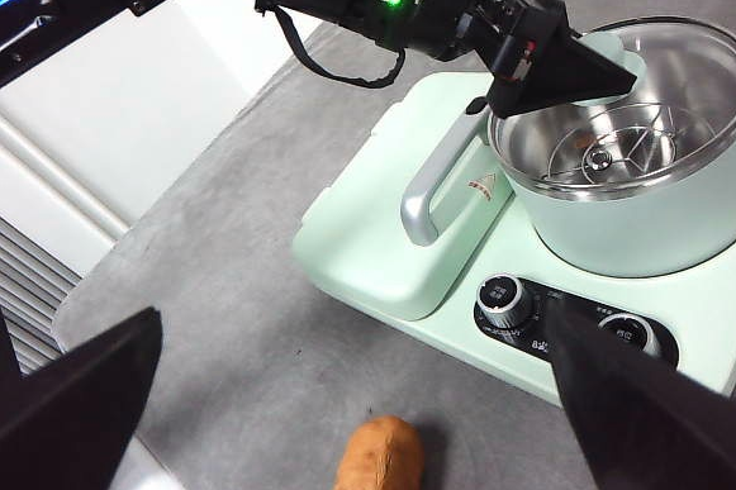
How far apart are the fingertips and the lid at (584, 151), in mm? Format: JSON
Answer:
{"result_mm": 296}
